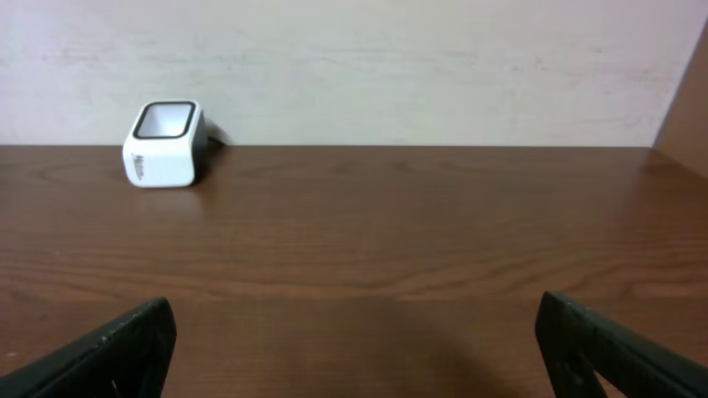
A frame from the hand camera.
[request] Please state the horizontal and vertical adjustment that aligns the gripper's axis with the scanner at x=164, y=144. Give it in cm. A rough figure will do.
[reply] 24 centimetres to the left, 6 centimetres down
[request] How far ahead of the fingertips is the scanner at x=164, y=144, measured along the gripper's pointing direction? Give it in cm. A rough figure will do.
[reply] approx. 37 centimetres
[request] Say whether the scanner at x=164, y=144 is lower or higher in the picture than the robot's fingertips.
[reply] higher
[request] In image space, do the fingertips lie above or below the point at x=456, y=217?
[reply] below
